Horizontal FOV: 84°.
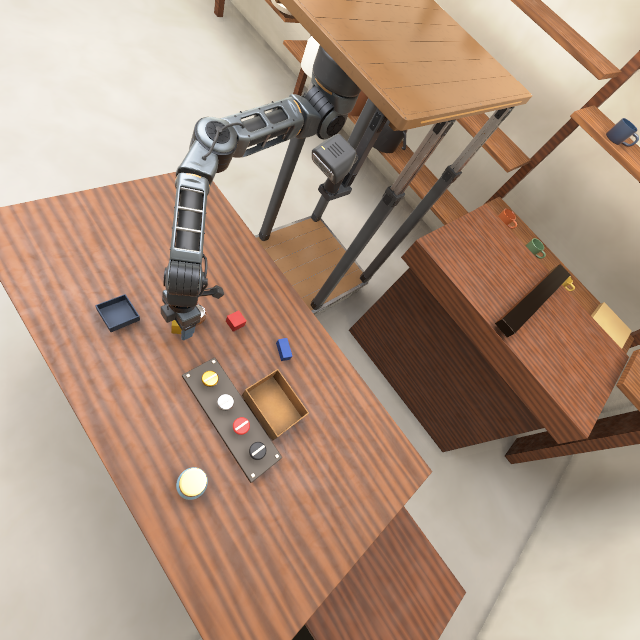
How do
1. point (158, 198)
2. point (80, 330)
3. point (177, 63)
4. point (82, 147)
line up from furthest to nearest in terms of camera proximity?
point (177, 63), point (82, 147), point (158, 198), point (80, 330)

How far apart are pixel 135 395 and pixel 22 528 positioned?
2.872 feet

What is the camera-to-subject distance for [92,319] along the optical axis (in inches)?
36.90

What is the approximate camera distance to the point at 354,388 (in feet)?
3.687

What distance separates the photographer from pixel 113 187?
1146 millimetres

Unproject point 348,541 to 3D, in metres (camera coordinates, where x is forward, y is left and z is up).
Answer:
(0.912, -0.073, -0.567)

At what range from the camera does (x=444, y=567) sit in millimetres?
1167

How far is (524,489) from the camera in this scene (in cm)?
208.4

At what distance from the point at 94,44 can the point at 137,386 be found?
2.877m

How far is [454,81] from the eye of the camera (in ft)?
3.443

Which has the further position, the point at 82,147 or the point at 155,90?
the point at 155,90

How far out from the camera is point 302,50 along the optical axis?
8.237 ft

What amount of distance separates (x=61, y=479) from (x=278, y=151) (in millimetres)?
2399

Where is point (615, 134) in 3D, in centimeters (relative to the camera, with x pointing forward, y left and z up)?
(148.1, -122.8, 77.1)

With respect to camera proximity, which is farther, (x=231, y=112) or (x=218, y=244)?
(x=231, y=112)

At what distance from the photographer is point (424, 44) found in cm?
109.8

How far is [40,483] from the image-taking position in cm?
132.4

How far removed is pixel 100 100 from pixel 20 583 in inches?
101.27

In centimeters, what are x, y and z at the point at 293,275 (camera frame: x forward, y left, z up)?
(202.0, 15.0, 25.2)

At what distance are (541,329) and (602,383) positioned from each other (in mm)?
328

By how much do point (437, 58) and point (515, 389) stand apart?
3.951 ft

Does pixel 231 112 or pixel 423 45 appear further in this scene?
pixel 231 112

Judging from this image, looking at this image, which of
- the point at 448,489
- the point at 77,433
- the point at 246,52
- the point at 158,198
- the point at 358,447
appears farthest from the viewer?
the point at 246,52
